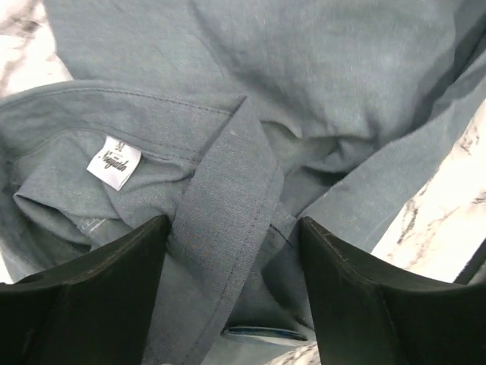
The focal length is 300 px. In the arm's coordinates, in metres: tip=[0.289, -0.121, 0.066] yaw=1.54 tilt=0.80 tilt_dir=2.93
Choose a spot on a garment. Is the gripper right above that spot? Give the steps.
Garment: at (270, 113)
Spot straight below the gripper: (232, 223)
Error right in the picture ≈ 0.026 m
Error up in the picture ≈ 0.058 m
Picture right, in the arm's axes = (cos(yaw), sin(yaw)) = (cos(1.54), sin(1.54)) = (0.031, 1.000)
Picture up, in the arm's axes = (-sin(yaw), cos(yaw)) = (-1.000, 0.031)
Move = error right * picture right + error up * picture up = 0.026 * (0.031, 1.000) + 0.058 * (-1.000, 0.031) = (-0.057, 0.028) m
Target = tip + move = (0.289, -0.121) + (-0.057, 0.028) = (0.232, -0.093) m
Length of the move = sqrt((-0.057)^2 + 0.028^2) = 0.064 m
Lined up (within 0.02 m)? 0.064 >= 0.02, so no
